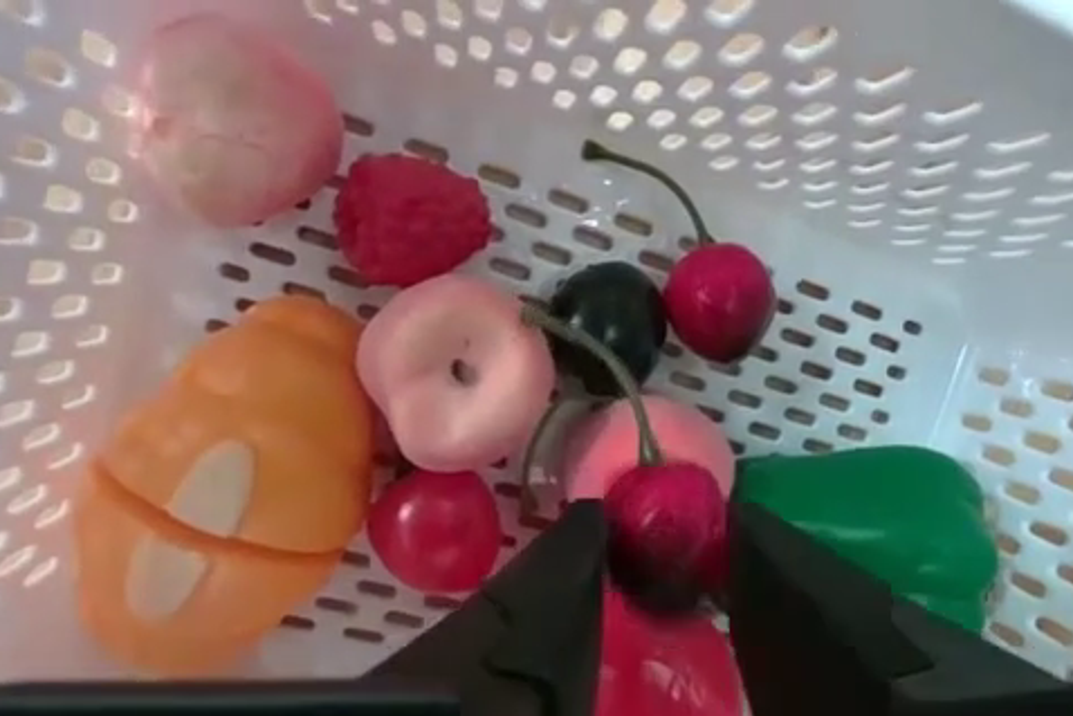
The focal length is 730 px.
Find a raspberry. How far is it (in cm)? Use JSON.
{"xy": [407, 214], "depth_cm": 12.4}
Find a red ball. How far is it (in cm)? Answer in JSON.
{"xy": [436, 528], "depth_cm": 12.7}
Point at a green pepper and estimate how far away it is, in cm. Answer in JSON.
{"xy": [874, 517], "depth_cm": 13.3}
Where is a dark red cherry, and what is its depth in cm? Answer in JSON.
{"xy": [665, 521], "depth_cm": 10.1}
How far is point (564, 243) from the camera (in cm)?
14.6
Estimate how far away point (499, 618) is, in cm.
6.8
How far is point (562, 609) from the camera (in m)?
0.070
